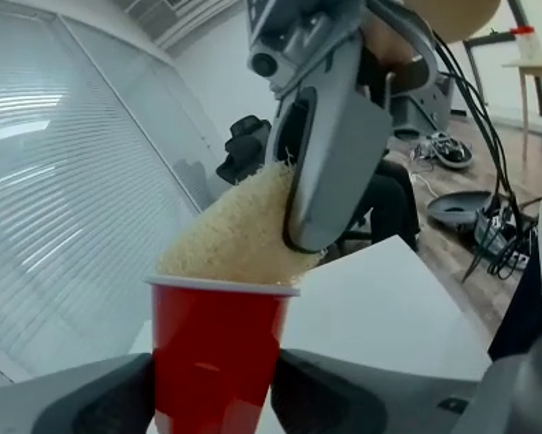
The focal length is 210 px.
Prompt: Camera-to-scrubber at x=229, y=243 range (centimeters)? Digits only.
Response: 8.2

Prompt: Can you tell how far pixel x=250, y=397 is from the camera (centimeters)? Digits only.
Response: 6.2

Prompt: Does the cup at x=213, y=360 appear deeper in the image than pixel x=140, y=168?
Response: Nope.

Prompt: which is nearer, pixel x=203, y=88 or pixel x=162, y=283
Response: pixel x=162, y=283

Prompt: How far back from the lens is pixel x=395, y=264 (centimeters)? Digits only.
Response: 29.9

